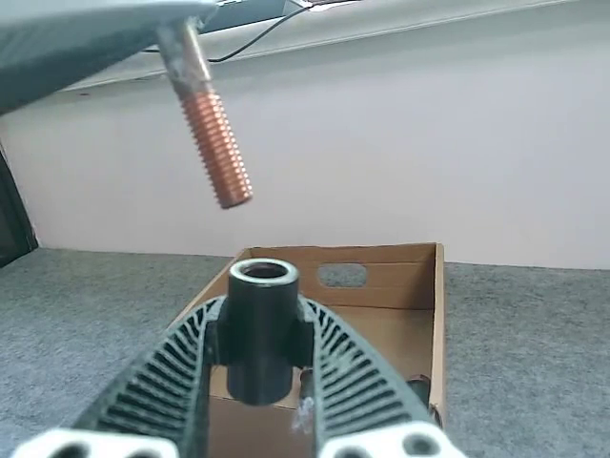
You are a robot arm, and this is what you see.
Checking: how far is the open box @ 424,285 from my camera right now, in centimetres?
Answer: Approx. 37.4 cm.
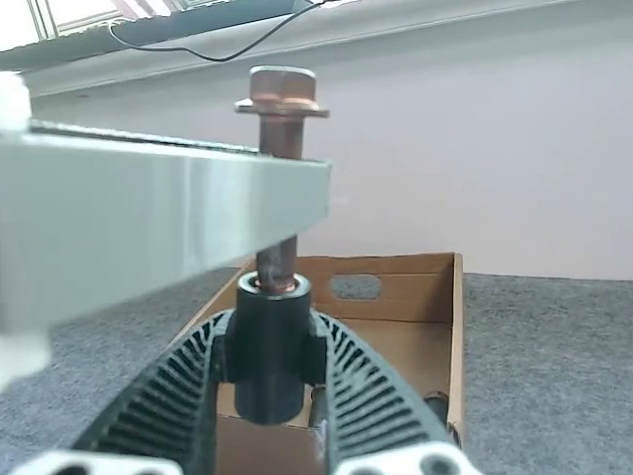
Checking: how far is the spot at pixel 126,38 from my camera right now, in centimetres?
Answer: Approx. 50.1 cm.
